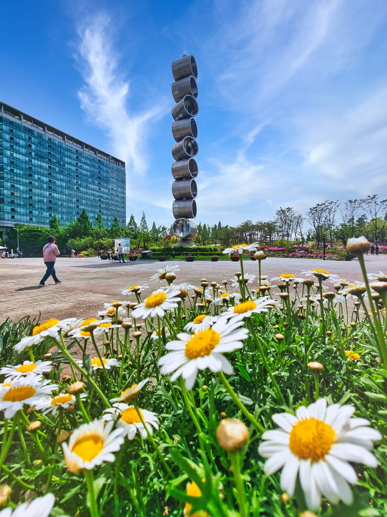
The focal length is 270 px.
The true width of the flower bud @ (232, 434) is 0.011 m.
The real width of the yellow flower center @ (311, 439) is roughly 0.017 m.
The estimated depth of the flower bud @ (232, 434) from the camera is 0.090 m.
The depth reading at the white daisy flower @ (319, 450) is 0.101 m.
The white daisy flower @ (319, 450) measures 0.046 m across.
